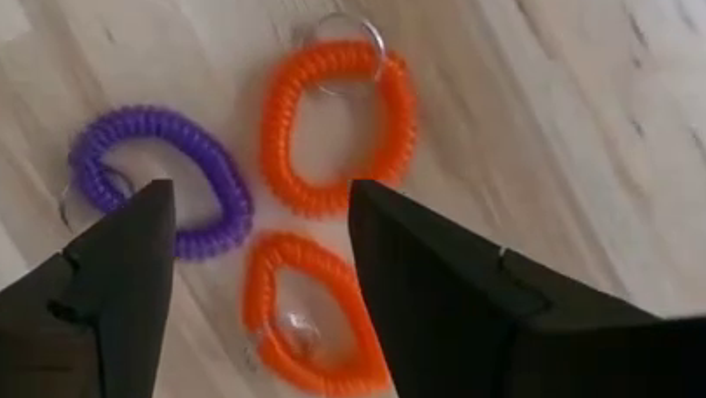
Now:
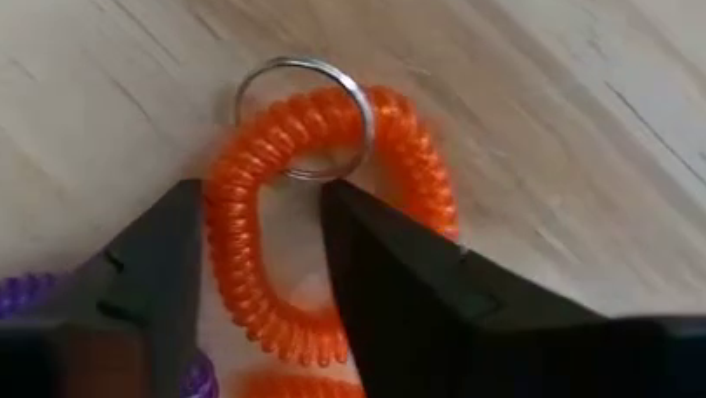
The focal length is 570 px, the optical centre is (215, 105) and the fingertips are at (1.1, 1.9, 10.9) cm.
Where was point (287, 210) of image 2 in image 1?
[313, 110]
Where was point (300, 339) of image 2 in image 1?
[309, 202]
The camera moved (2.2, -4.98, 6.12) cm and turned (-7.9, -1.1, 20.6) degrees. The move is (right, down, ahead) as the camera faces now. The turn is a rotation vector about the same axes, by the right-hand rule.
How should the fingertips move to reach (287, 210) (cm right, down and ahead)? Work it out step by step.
Match in image 1: (313, 110)
Lens distortion: small
Without the rotation = (313, 110) rotated by (7.9, 1.1, -20.6) degrees = (307, -5)
Parallax in y = -5 - 210 = -215 px
Pixels from centre = -5 - 105 = -110 px
Depth = (focal length * move down - pixels from centre * move ahead) / parallax = (570 * (-4.98) - (-110) * 6.12) / (-215) = (-2838.6 - (-673.2)) / (-215) = -2165.4 / (-215) = 10.1 cm
Right of the camera = (x - centre x) * depth / focal length = (287 - 215) * 10.1 / 570 = 1.3 cm
Down from the camera = (y - centre y) * depth / focal length = (210 - 105) * 10.1 / 570 = 1.9 cm
Offset = (right, down, depth) - fingertips = (1.3, 1.9, 10.1) - (1.1, 1.9, 10.9) = (0.2, 0.0, -0.8) cm
Between the fingers? yes
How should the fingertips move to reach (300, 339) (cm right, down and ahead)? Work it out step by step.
Match in image 1: (309, 202)
Lens distortion: small
Without the rotation = (309, 202) rotated by (7.9, 1.1, -20.6) degrees = (333, 84)
Parallax in y = 84 - 339 = -255 px
Pixels from centre = 84 - 105 = -21 px
Depth = (focal length * move down - pixels from centre * move ahead) / parallax = (570 * (-4.98) - (-21) * 6.12) / (-255) = (-2838.6 - (-128.52)) / (-255) = -2710.08 / (-255) = 10.6 cm
Right of the camera = (x - centre x) * depth / focal length = (300 - 215) * 10.6 / 570 = 1.6 cm
Down from the camera = (y - centre y) * depth / focal length = (339 - 105) * 10.6 / 570 = 4.4 cm
Offset = (right, down, depth) - fingertips = (1.6, 4.4, 10.6) - (1.1, 1.9, 10.9) = (0.5, 2.5, -0.3) cm
Between the fingers? no
